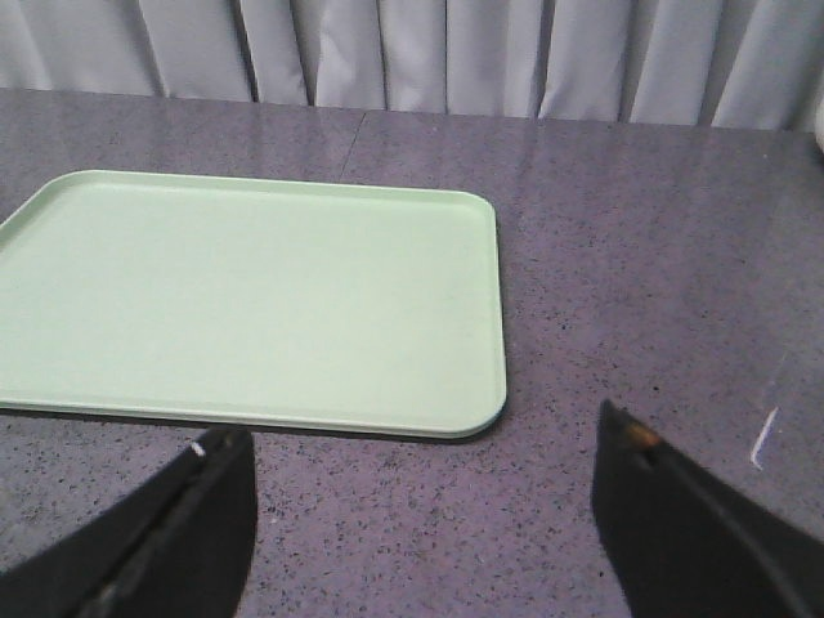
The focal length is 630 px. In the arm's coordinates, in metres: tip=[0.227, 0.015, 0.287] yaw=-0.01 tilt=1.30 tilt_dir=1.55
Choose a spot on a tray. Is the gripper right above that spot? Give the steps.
Tray: at (310, 305)
Where the gripper would land: below the image
Error right in the image ≈ -0.071 m
Error up in the image ≈ 0.264 m
Image right, in the arm's axes = (cos(yaw), sin(yaw)) = (cos(-0.01), sin(-0.01)) = (1.000, -0.010)
Image up, in the arm's axes = (-sin(yaw), cos(yaw)) = (0.010, 1.000)
Move = error right × image right + error up × image up = -0.071 × (1.000, -0.010) + 0.264 × (0.010, 1.000) = (-0.068, 0.265) m
New position = tip + move = (0.227, 0.015) + (-0.068, 0.265) = (0.159, 0.280) m
Distance to move = √((-0.068)² + 0.265²) = 0.274 m
Lined up (within 0.02 m)? 0.274 ≥ 0.02, so no
